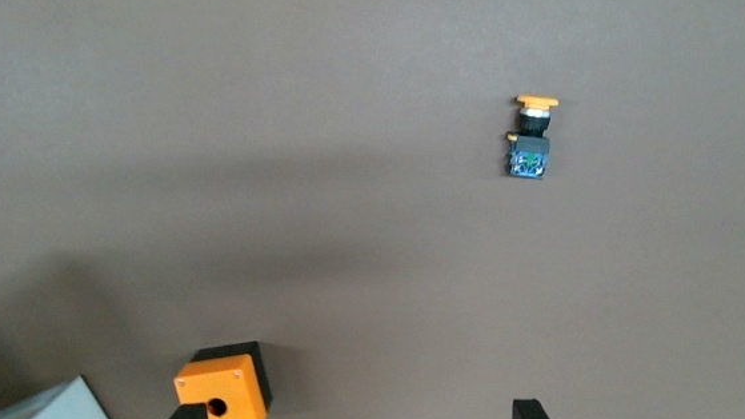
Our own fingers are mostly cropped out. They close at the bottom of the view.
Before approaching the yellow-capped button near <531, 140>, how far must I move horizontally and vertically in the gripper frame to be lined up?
right: 14.4 centimeters, then up: 9.9 centimeters
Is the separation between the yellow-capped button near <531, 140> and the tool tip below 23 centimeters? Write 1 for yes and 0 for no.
0
